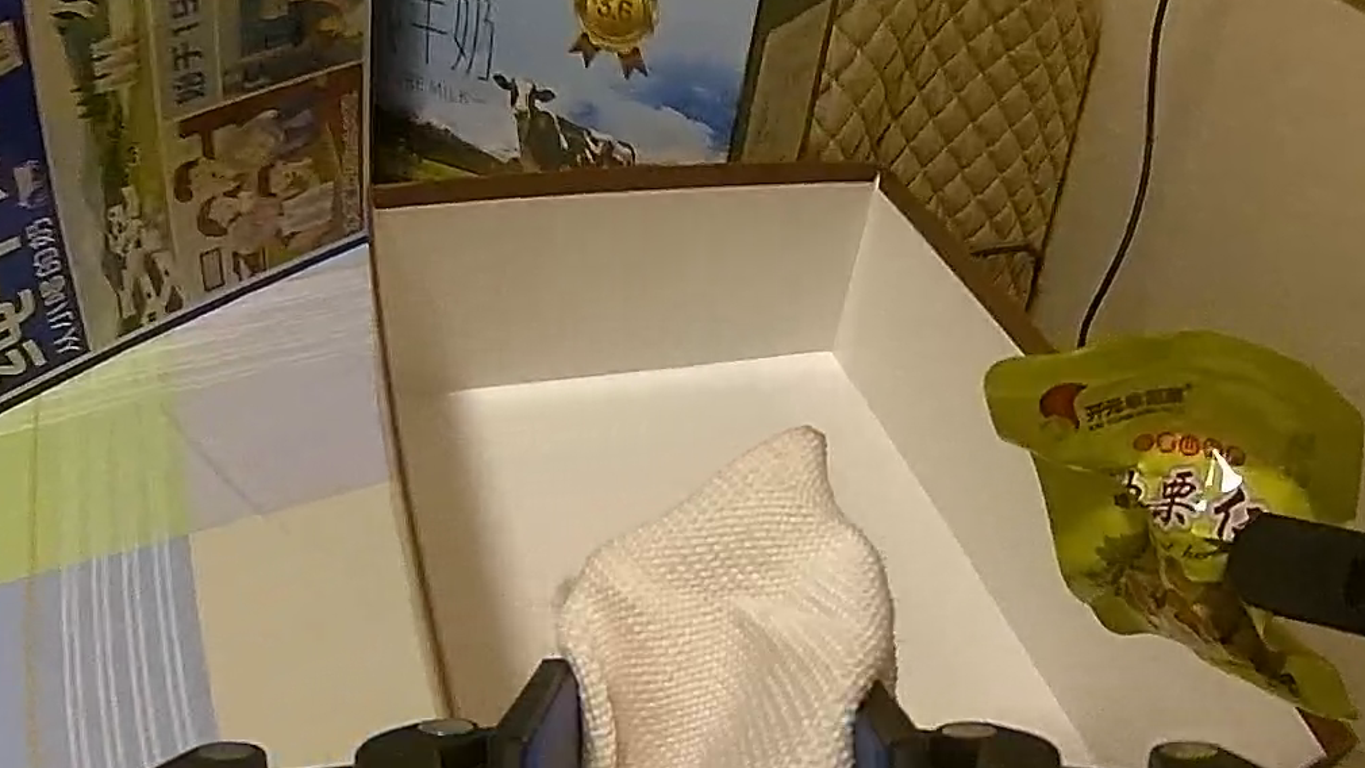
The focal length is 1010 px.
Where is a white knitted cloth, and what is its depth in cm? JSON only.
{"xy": [725, 634], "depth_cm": 14.0}
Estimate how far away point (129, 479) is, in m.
0.404
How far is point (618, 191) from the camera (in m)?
0.433
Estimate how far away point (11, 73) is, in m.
0.332
